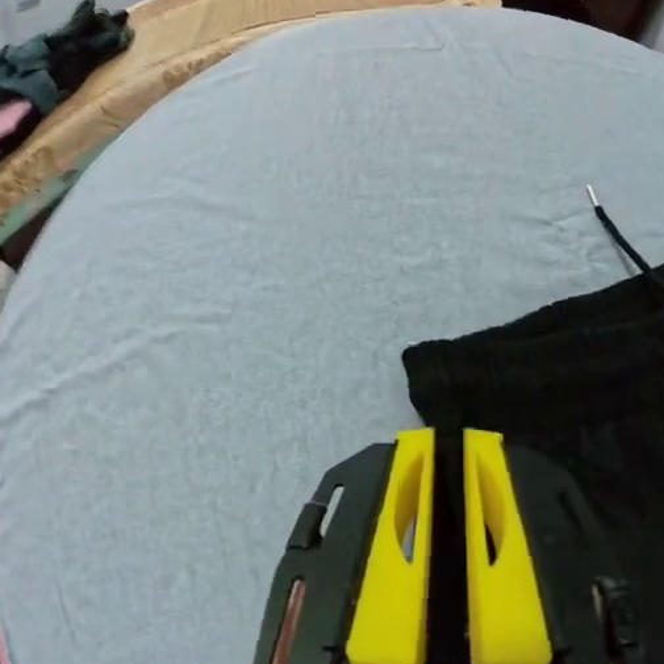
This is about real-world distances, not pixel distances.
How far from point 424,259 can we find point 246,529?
0.178 metres

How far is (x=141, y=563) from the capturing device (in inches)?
6.97

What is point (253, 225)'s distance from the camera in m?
0.250

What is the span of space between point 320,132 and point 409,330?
0.183 m

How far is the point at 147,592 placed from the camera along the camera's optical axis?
0.170 meters

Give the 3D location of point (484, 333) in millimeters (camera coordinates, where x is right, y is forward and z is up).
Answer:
(80, 190, 2)

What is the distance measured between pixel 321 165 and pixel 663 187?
0.908 ft

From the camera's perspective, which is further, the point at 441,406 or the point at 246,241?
the point at 246,241

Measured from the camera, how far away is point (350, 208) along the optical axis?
0.798 feet

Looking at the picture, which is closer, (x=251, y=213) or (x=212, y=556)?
(x=212, y=556)

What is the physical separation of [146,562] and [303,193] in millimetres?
241

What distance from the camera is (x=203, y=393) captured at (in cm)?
20.8

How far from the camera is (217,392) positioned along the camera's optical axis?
0.207 metres

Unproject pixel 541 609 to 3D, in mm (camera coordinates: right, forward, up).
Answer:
(37, 48, -51)

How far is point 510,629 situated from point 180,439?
0.632ft

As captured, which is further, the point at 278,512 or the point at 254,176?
the point at 254,176

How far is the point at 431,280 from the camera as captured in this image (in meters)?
0.213

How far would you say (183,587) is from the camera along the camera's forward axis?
16.8 centimetres

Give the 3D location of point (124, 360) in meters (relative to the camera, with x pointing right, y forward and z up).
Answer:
(-0.133, 0.228, -0.010)

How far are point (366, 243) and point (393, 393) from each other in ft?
0.312

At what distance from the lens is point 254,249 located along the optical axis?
242 millimetres
